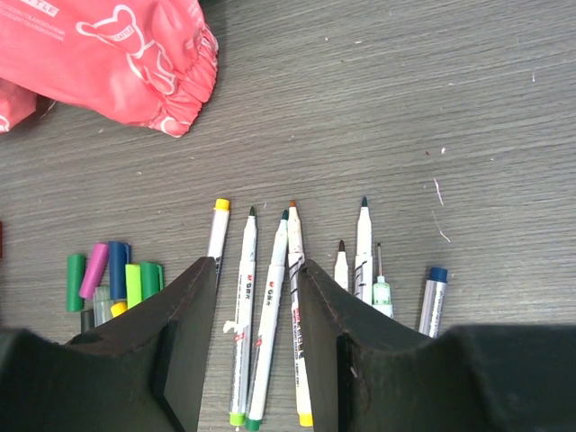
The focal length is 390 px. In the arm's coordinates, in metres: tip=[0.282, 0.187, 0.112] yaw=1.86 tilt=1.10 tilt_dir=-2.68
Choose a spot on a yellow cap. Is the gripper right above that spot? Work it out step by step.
Yellow cap: at (222, 202)
Spot straight below the gripper: (308, 279)
Gap right in the picture ≈ -0.053 m
Gap up in the picture ≈ 0.050 m
Picture right, in the arm's axes = (cos(yaw), sin(yaw)) = (cos(1.86), sin(1.86)) = (-0.285, 0.958)
Picture up, in the arm's axes = (-sin(yaw), cos(yaw)) = (-0.958, -0.285)
Move = gap right · picture right + gap up · picture up = -0.053 · (-0.285, 0.958) + 0.050 · (-0.958, -0.285) = (-0.033, -0.065) m
Target = tip + move = (0.282, 0.187) + (-0.033, -0.065) = (0.249, 0.122) m
Length of the move = √((-0.033)² + (-0.065)²) = 0.073 m
Lined up (within 0.02 m)? 0.073 ≥ 0.02, so no
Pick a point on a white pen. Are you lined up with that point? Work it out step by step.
White pen: at (270, 310)
Spot straight below the gripper: (308, 279)
Gap right in the picture ≈ -0.022 m
Gap up in the picture ≈ -0.018 m
Picture right, in the arm's axes = (cos(yaw), sin(yaw)) = (cos(1.86), sin(1.86)) = (-0.285, 0.958)
Picture up, in the arm's axes = (-sin(yaw), cos(yaw)) = (-0.958, -0.285)
Move = gap right · picture right + gap up · picture up = -0.022 · (-0.285, 0.958) + (-0.018) · (-0.958, -0.285) = (0.024, -0.016) m
Target = tip + move = (0.282, 0.187) + (0.024, -0.016) = (0.306, 0.171) m
Length of the move = √(0.024² + (-0.016)²) = 0.029 m
Lined up (within 0.02 m)? 0.029 ≥ 0.02, so no
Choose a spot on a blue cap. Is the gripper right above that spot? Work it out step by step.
Blue cap: at (436, 274)
Spot straight below the gripper: (308, 279)
Gap right in the picture ≈ 0.073 m
Gap up in the picture ≈ 0.000 m
Picture right, in the arm's axes = (cos(yaw), sin(yaw)) = (cos(1.86), sin(1.86)) = (-0.285, 0.958)
Picture up, in the arm's axes = (-sin(yaw), cos(yaw)) = (-0.958, -0.285)
Move = gap right · picture right + gap up · picture up = 0.073 · (-0.285, 0.958) + 0.000 · (-0.958, -0.285) = (-0.021, 0.070) m
Target = tip + move = (0.282, 0.187) + (-0.021, 0.070) = (0.261, 0.257) m
Length of the move = √((-0.021)² + 0.070²) = 0.073 m
Lined up (within 0.02 m)? 0.073 ≥ 0.02, so no
